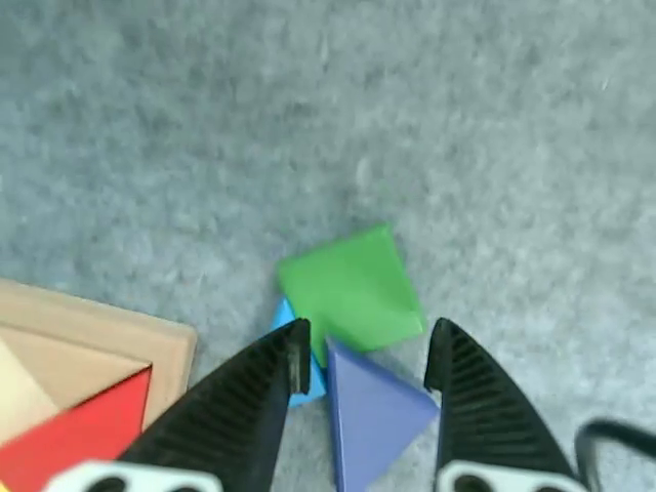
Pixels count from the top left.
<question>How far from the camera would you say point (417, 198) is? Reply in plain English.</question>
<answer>5.3 inches.</answer>
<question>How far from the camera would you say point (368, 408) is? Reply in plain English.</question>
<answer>5.4 inches.</answer>
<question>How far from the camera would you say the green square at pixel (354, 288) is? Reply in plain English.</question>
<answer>5.2 inches.</answer>
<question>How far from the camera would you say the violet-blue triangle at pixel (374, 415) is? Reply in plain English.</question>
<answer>5.5 inches.</answer>
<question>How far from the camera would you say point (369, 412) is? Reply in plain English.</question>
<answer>5.4 inches.</answer>
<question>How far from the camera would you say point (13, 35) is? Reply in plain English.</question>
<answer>4.9 inches.</answer>
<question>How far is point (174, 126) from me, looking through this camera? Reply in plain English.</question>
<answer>Close to 5.1 inches.</answer>
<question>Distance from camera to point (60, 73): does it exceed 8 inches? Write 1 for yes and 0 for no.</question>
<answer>0</answer>
